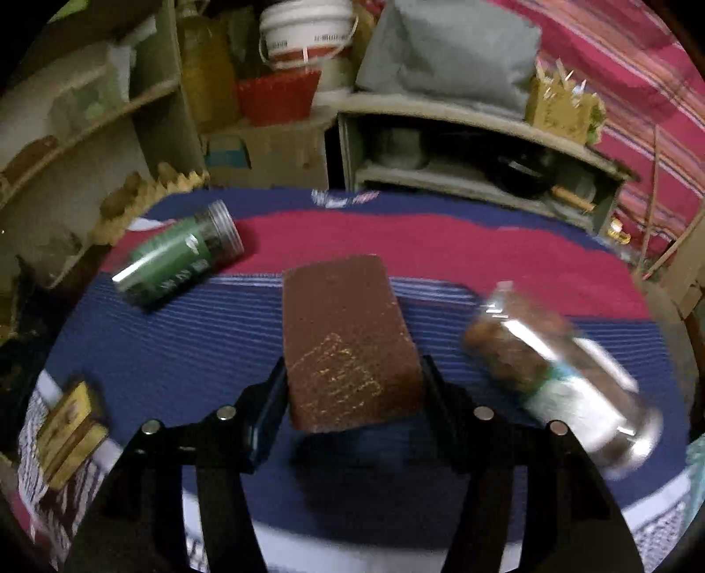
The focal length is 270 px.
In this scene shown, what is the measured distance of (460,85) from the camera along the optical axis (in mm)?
476

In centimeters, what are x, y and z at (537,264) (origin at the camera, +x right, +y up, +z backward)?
(16.9, 2.3, -20.8)

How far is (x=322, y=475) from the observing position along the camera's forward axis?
0.124 meters

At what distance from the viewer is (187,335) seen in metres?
0.191

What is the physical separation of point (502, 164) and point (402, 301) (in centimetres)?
57.5

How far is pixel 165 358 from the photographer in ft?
0.580

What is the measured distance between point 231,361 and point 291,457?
8.1cm

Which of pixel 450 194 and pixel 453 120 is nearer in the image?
pixel 453 120

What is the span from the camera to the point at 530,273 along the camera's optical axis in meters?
0.202

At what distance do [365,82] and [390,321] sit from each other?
2.640ft

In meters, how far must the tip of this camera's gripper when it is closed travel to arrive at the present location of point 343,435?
0.049

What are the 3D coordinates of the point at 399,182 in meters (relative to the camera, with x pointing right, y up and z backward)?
(0.120, 0.280, -0.666)

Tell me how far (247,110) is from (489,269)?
2.144 feet

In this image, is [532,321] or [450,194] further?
[450,194]

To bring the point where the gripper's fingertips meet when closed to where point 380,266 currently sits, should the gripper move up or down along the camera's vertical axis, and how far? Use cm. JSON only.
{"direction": "up", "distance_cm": 4.9}

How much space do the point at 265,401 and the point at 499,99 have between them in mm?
718

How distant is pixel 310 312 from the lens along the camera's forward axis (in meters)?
0.124

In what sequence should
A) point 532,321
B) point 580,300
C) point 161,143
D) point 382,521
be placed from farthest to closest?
point 161,143
point 580,300
point 532,321
point 382,521

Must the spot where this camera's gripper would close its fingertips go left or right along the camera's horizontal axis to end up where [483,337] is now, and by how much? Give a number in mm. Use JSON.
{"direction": "right", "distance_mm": 73}

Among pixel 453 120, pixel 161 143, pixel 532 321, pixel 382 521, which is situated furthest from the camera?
pixel 161 143

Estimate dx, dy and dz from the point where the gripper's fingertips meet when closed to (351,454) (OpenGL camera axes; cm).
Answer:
(-0.2, -5.6, -0.3)

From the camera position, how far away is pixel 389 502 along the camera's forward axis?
0.111 metres

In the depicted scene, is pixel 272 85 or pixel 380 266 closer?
pixel 380 266

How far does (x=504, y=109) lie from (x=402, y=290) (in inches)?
23.63

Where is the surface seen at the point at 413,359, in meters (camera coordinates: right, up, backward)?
(0.025, -0.029, -0.108)

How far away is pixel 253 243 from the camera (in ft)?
0.850

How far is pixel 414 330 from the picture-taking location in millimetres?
184
